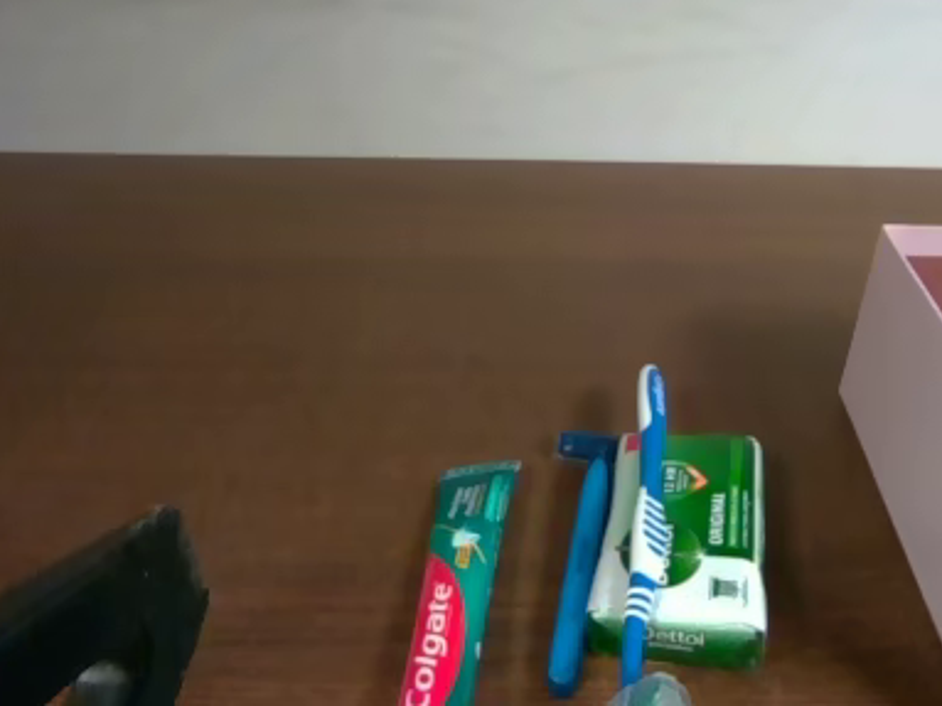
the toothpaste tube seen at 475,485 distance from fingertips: 227 millimeters.
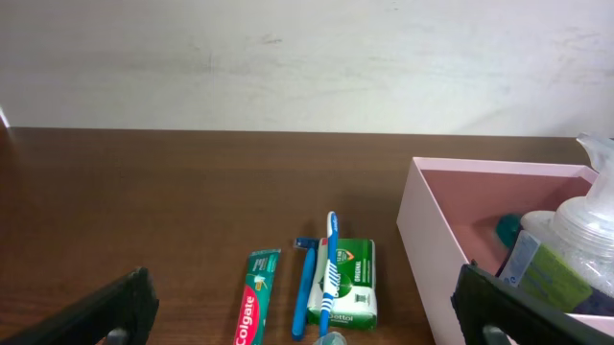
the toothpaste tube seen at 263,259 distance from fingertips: 226 millimeters.
